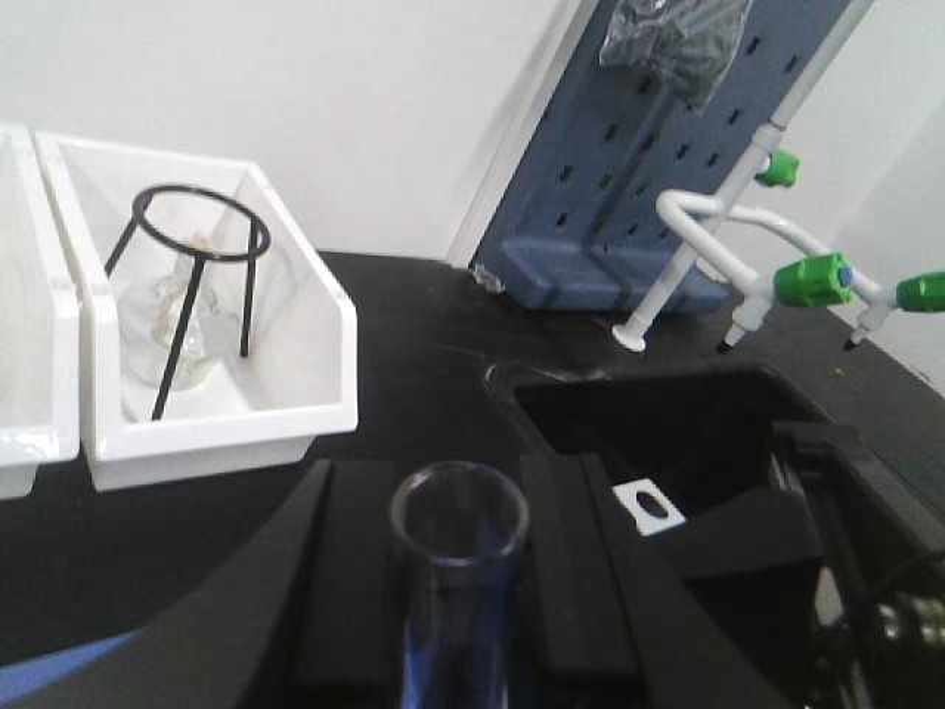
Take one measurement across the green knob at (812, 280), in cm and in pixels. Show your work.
Actual span ≈ 4.1 cm
Opposite edges: (809, 257), (817, 306)
Span in pixels = √((817 - 809)² + (306 - 257)²) = 50 px
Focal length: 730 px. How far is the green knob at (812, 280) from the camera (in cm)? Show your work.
Distance from the camera = focal length · actual span / span in pixels = 730 · 4.1 / 50 = 59.9 cm
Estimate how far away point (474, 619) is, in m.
0.09
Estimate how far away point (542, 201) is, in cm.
83.8
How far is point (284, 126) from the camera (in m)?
0.64
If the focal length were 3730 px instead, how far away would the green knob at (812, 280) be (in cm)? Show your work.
Distance from the camera = focal length · actual span / span in pixels = 3730 · 4.1 / 50 = 305.9 cm
